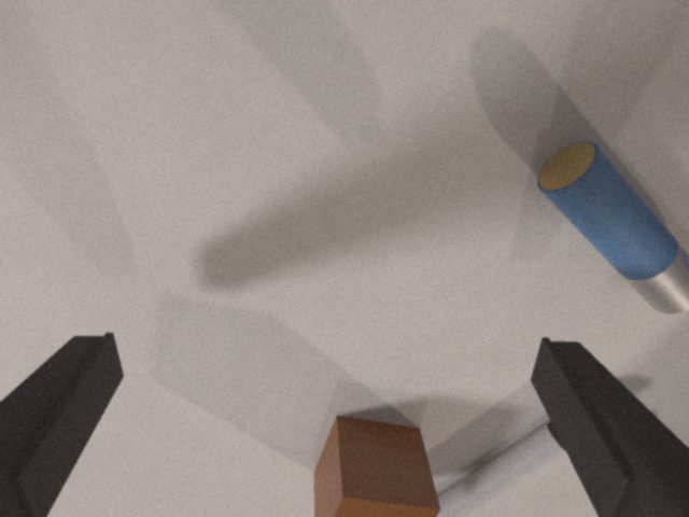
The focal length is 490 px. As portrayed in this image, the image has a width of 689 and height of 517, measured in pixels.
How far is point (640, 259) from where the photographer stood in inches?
4.37

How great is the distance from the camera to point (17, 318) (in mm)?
124

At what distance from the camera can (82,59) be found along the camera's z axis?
96 mm

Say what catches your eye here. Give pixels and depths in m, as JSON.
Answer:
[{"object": "block", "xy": [374, 472], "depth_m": 0.134}, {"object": "battery", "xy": [618, 224], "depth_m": 0.106}]

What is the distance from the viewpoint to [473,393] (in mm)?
148

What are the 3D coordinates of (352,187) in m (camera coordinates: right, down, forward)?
(0.002, -0.016, 0.113)

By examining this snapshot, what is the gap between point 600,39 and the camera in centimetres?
10.1

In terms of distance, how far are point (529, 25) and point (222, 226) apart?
78 millimetres

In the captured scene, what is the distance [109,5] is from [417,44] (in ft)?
0.194

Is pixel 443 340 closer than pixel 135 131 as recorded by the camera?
No

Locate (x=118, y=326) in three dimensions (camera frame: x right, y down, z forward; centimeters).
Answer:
(-5.9, 1.8, 12.7)

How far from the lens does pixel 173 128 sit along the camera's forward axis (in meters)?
0.104

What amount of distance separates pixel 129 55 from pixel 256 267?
0.053 m

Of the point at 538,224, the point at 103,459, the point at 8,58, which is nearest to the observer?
the point at 8,58

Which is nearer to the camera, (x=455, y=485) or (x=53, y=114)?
(x=53, y=114)

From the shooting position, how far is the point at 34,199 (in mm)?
109

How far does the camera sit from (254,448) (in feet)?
0.503

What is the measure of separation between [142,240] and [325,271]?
4.4cm
